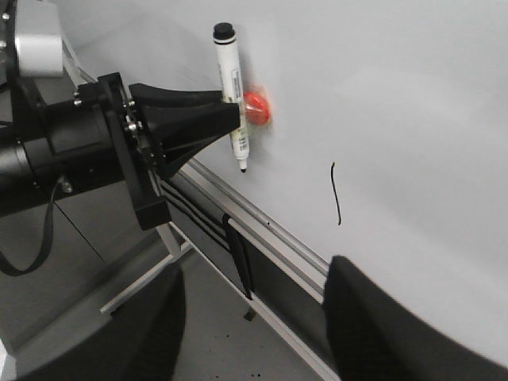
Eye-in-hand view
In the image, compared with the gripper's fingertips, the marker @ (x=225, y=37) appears higher.
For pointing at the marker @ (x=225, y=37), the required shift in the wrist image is up.
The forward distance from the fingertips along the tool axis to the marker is 167 millimeters.
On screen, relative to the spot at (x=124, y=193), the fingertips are lower.
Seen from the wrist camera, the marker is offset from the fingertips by 19 millimeters to the left.
